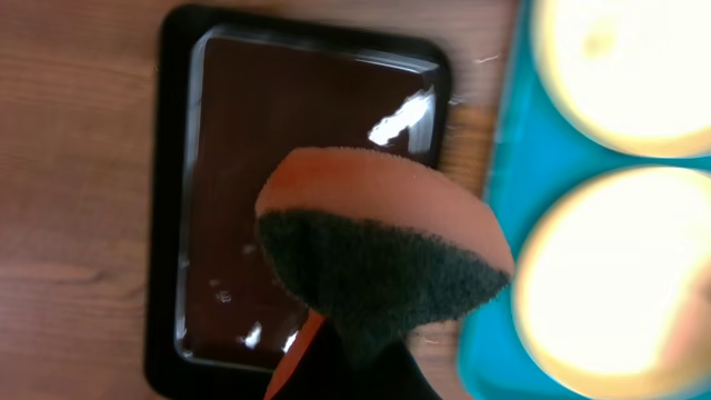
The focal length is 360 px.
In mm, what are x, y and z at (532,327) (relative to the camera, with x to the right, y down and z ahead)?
(143, 103, 292)

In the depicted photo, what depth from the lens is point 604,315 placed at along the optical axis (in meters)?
0.292

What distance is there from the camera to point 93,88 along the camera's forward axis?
0.261 meters

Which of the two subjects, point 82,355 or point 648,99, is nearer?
point 648,99

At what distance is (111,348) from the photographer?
0.296 m

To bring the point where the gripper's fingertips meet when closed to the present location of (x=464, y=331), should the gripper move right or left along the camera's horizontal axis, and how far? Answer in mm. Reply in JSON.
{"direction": "right", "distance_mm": 88}

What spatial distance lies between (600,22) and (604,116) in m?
0.065

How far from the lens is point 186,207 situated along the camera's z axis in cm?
27.4

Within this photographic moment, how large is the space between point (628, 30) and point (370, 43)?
0.184 m

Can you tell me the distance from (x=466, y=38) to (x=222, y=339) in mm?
299

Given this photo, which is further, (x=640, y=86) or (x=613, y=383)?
(x=613, y=383)

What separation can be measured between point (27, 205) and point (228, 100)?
17.9cm

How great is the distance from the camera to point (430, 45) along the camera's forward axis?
0.256 metres

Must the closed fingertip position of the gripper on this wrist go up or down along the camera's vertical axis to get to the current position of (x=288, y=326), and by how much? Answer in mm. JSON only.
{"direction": "down", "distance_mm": 67}

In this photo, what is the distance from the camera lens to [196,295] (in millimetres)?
286

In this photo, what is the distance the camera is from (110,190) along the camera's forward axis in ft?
0.900

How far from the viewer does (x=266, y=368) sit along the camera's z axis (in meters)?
0.297

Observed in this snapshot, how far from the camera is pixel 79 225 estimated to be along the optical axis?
27.8cm

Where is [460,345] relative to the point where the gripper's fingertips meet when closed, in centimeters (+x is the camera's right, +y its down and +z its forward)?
(8.5, 8.4, 19.8)

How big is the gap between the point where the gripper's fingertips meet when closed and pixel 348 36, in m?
0.213

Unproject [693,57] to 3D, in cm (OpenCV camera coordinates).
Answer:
(24.2, -10.3, 25.7)

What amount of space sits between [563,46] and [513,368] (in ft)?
0.841

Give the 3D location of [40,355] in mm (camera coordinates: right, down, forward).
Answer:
(-262, 127, 296)

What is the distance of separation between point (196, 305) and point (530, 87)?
1.004 ft
